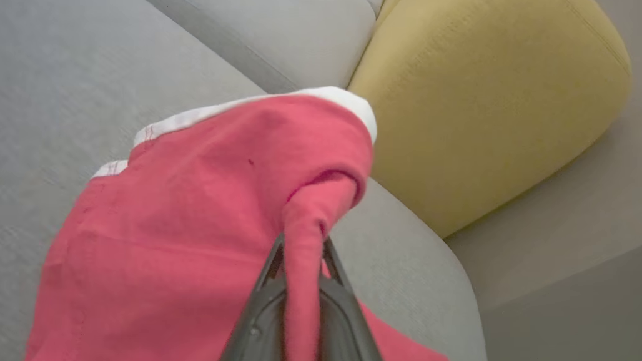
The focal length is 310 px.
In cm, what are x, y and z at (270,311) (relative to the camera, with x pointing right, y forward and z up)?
(-1.2, 6.9, -3.1)

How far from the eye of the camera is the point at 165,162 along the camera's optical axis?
0.145 metres

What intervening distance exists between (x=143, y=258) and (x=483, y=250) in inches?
22.09

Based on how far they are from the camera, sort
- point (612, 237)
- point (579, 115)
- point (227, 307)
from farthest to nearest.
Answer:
1. point (579, 115)
2. point (612, 237)
3. point (227, 307)

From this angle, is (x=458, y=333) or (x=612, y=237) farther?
(x=612, y=237)

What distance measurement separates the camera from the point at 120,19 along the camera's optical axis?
1.015ft

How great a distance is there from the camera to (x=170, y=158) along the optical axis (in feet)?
0.476

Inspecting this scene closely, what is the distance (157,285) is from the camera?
0.343 ft

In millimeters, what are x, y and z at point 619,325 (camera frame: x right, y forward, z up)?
(421, 423, -202)

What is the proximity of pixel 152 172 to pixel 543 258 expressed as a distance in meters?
0.513

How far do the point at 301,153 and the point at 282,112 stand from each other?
0.070ft

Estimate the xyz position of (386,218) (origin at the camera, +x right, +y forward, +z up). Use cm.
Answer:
(8.2, 38.7, -4.8)

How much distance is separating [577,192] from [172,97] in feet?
1.821

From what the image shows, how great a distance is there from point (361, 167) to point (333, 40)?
0.733m

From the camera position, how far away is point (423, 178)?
53.6 cm

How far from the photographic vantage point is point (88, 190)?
0.163 metres

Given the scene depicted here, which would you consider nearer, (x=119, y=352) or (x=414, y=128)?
(x=119, y=352)

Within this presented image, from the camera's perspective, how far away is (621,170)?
438 mm

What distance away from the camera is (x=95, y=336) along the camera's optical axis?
0.351ft

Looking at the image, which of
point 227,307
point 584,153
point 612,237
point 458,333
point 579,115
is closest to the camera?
point 227,307

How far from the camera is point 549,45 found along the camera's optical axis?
409 mm

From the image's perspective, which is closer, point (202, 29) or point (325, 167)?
point (325, 167)

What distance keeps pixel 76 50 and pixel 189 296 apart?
0.253 m
